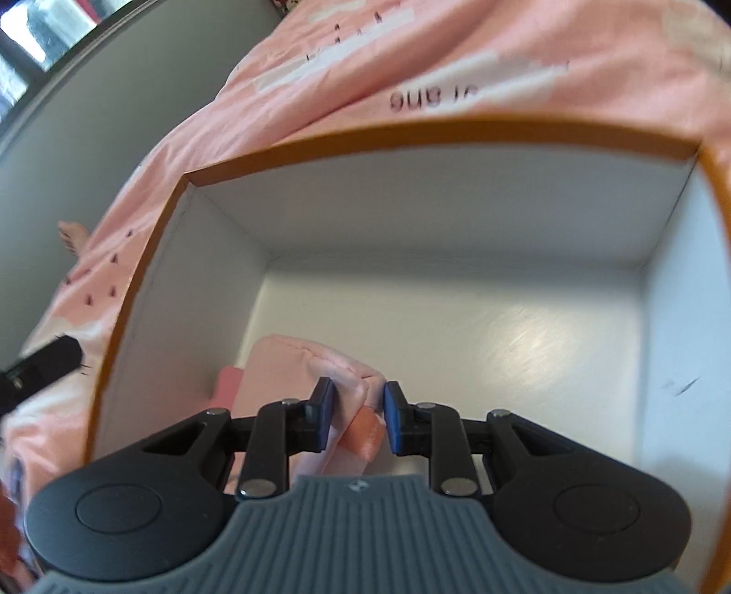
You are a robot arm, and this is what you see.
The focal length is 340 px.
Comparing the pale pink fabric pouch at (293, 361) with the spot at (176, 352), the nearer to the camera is the pale pink fabric pouch at (293, 361).
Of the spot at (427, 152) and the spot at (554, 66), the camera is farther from the spot at (554, 66).
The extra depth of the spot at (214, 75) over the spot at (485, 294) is one hundred centimetres.
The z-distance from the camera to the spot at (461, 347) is twenty centimetres.
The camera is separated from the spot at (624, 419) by fifteen centimetres.
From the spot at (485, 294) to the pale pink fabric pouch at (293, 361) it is thirteen centimetres.
